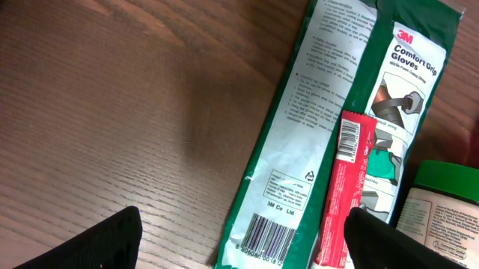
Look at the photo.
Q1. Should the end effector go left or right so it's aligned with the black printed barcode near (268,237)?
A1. right

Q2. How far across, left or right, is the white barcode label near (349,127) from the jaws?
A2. right: 8.7cm

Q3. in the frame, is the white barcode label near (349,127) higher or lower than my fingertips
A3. higher

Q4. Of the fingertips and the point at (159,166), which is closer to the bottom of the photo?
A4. the fingertips

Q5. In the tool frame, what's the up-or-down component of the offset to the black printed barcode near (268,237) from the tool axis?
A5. down: 8.5cm

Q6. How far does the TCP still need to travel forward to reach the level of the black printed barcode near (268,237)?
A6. about 6.5cm

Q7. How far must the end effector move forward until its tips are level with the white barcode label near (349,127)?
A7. about 10.7cm

